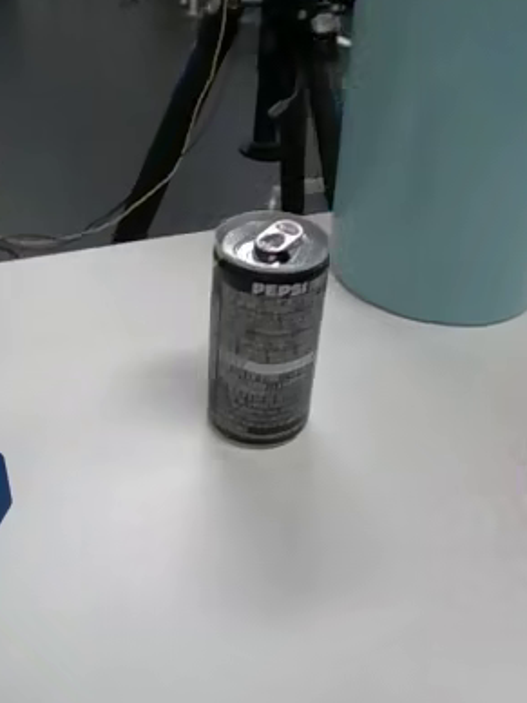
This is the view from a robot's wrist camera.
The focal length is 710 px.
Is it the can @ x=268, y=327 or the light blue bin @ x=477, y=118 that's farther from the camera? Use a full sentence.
When the can @ x=268, y=327 and the light blue bin @ x=477, y=118 are compared by camera distance, the farther is the light blue bin.

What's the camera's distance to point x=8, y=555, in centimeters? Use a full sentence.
The distance from the camera to point x=8, y=555 is 29.3 centimeters.

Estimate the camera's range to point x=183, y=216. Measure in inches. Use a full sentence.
Looking through the camera, point x=183, y=216 is about 92.4 inches away.

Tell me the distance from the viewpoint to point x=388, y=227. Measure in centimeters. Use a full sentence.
The depth of point x=388, y=227 is 42.5 centimeters.

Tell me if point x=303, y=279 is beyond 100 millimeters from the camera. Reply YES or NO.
YES

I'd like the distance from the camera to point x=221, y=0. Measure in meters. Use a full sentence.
Point x=221, y=0 lies at roughly 0.772 meters from the camera.

